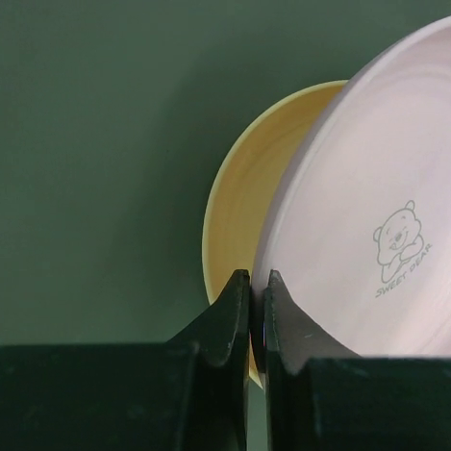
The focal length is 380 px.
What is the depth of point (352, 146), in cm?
14.9
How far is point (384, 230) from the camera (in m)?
0.178
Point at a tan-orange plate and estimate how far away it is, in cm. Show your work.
Location: (241, 184)
Edge pixels: (204, 281), (300, 91)
Size in the image = sqrt((300 - 204)^2 + (281 - 91)^2) = 213 px
True size: about 11.6 cm
Depth = focal length * true size / size in the image = 380 * 11.6 / 213 = 20.7 cm
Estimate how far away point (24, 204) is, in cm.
19.5
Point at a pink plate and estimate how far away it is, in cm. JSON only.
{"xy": [413, 192], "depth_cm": 17.9}
